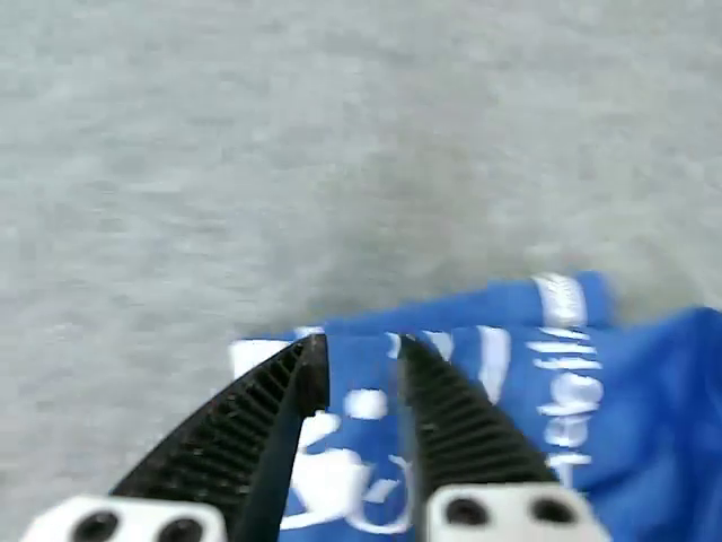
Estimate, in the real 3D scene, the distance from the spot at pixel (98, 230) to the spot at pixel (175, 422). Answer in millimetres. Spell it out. seventy-nine millimetres
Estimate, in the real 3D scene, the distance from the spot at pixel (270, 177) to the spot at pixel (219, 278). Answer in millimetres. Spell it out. forty-eight millimetres
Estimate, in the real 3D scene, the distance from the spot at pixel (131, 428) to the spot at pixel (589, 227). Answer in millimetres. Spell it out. two hundred eleven millimetres
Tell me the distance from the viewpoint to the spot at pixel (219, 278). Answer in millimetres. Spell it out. two hundred two millimetres
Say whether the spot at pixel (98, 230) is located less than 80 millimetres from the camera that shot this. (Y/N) N
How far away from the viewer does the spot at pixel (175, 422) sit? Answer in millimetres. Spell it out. one hundred eighty-six millimetres
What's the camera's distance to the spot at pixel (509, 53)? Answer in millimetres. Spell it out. two hundred fifty-seven millimetres
